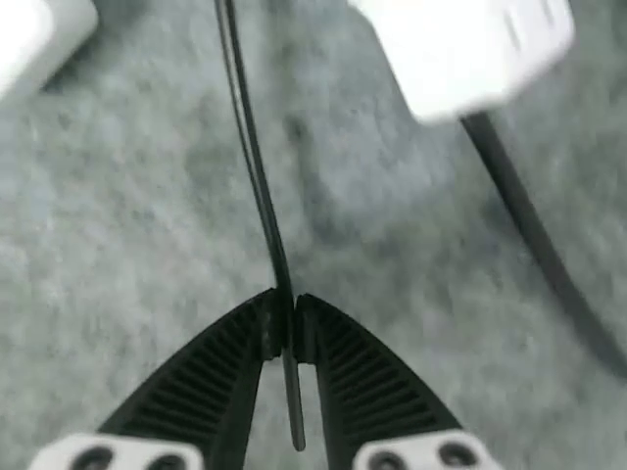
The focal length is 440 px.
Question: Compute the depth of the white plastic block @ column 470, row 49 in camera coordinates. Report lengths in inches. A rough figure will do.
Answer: 3 inches, roughly.

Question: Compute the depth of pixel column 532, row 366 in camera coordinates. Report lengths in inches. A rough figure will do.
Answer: 6 inches, roughly.

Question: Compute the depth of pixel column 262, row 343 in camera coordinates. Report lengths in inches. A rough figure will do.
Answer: 4 inches, roughly.

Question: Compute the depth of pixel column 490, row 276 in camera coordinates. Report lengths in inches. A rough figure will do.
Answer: 5 inches, roughly.

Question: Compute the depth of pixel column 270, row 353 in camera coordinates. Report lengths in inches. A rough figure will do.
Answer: 4 inches, roughly.

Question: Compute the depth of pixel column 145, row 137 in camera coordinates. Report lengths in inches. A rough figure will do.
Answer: 4 inches, roughly.

